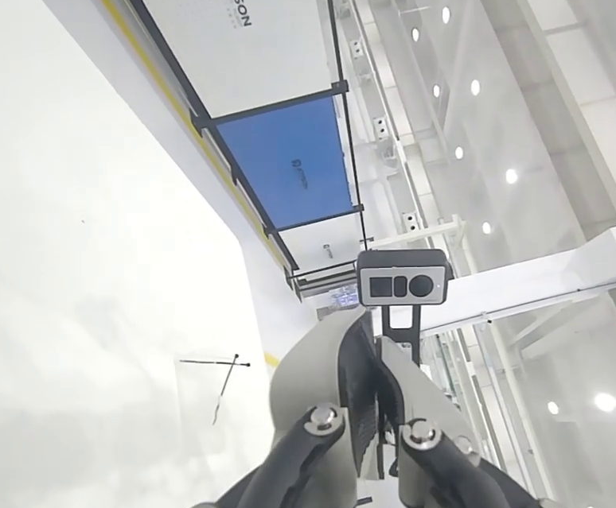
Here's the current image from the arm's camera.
distance between pixel column 610, row 246 and pixel column 426, row 73 (cm):
374
pixel column 56, row 24 depth estimate (cm):
41
pixel column 313, row 274 depth (from camera) (cm):
410
viewer distance to pixel column 192, row 49 (cm):
192
